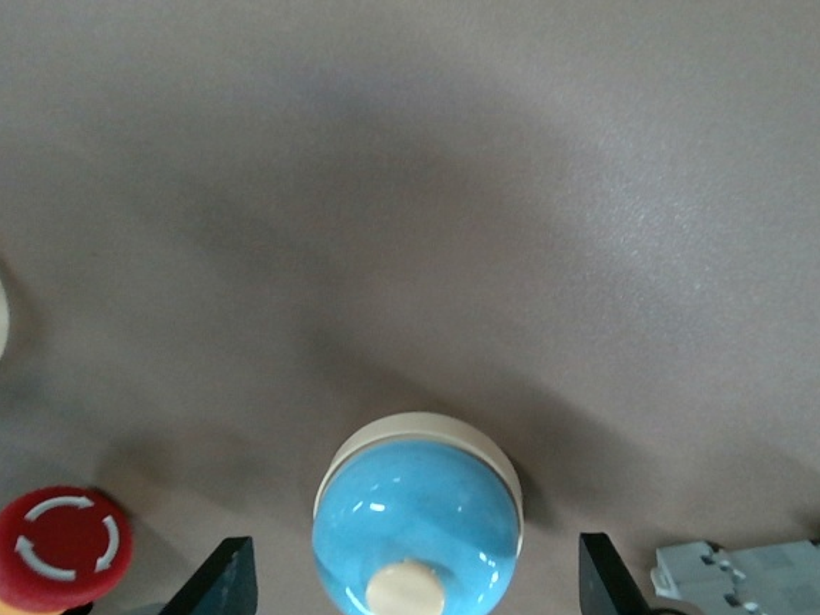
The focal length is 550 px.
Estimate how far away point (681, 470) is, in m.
0.163
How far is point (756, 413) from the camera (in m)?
0.157
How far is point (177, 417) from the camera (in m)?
0.170
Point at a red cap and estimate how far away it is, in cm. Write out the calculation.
Pixel: (61, 537)
Edge pixels: (63, 486), (63, 610)
Apparent size = 610 - 486 = 124 px
Real size ≈ 3.7 cm
Distance = focal length × real size / apparent size = 550 × 3.7 / 124 = 16.4 cm
